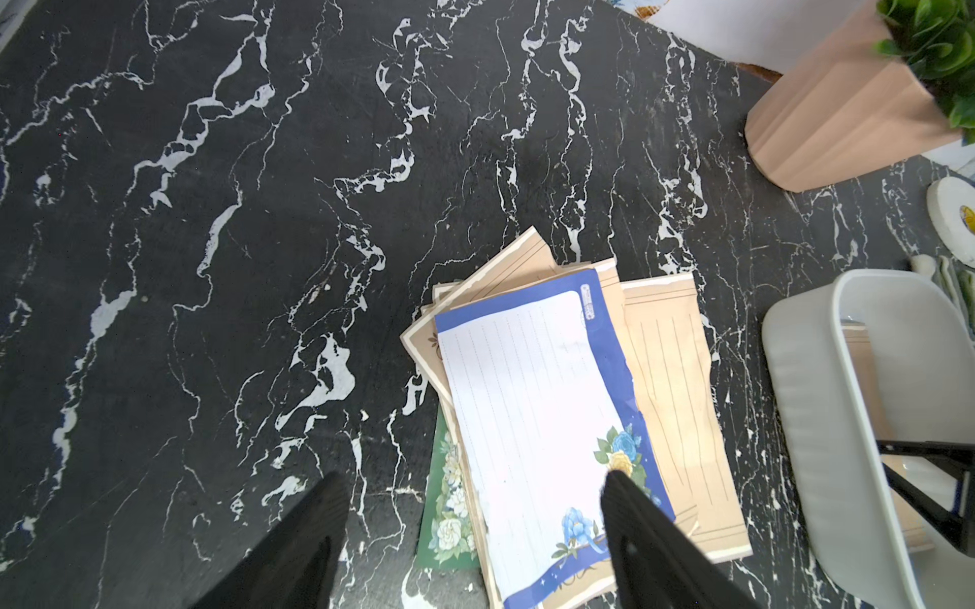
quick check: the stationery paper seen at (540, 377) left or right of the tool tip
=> Looks like right.
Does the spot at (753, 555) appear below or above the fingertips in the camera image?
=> In the camera image, the spot at (753, 555) is below the fingertips.
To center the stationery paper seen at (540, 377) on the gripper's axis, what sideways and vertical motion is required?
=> It's 4.2 cm right and 5.8 cm down in the gripper's frame.
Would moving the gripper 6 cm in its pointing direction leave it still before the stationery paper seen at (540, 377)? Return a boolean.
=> true
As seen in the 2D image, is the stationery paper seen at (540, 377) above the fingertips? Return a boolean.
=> True.
